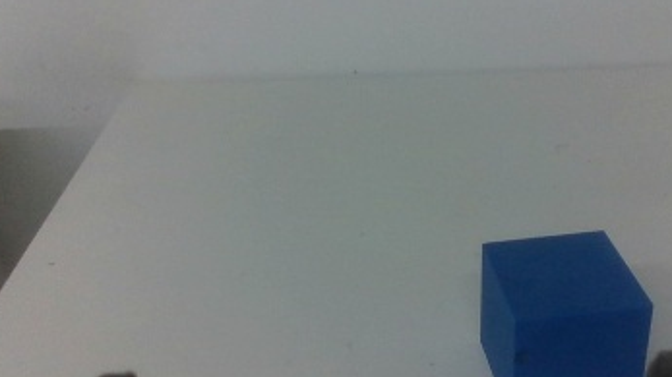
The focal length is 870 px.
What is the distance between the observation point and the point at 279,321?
39.7 cm

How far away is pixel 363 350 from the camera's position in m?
0.37

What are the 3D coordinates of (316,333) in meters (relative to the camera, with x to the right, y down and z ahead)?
(-0.009, 0.064, 0.388)

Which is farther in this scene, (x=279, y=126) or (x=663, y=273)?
(x=279, y=126)

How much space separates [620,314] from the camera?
0.985ft

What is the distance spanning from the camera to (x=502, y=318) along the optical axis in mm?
318

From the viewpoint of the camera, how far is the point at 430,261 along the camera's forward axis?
16.87 inches

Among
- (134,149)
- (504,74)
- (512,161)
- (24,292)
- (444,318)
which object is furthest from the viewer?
(504,74)

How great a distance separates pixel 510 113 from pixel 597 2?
10.9 centimetres

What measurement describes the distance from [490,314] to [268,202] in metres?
0.19

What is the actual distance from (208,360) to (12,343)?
0.09 metres

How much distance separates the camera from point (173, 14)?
0.64 meters

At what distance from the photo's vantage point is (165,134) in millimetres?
585

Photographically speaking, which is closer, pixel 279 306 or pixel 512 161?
pixel 279 306

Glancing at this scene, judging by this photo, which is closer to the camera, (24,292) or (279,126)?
(24,292)

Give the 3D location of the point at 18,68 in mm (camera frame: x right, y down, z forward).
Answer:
(-234, -89, 667)

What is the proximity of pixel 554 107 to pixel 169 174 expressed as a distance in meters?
0.25

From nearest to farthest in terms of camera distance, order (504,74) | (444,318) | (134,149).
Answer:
(444,318), (134,149), (504,74)

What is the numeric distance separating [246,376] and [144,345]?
2.13 inches

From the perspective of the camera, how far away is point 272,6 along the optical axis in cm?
62.7

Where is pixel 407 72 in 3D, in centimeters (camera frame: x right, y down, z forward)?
(5.3, -8.5, 64.3)

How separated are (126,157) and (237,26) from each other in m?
0.14

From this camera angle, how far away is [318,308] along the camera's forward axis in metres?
0.40
